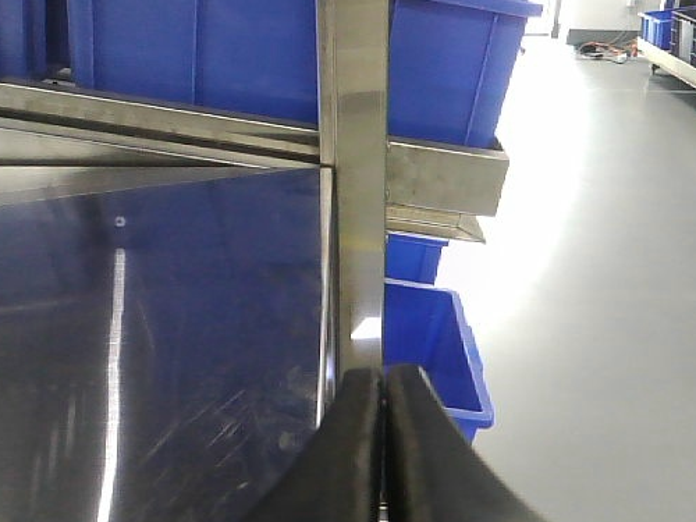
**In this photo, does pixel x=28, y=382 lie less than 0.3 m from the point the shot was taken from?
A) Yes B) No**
B

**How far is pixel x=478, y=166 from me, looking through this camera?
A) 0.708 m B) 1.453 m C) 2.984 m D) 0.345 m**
A

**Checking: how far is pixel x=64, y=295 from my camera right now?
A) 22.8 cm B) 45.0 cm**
B

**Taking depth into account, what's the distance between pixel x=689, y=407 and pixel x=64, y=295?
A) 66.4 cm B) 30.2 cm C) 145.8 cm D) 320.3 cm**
C

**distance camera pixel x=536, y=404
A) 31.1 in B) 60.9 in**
B

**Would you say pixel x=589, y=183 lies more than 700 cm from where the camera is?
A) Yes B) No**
B

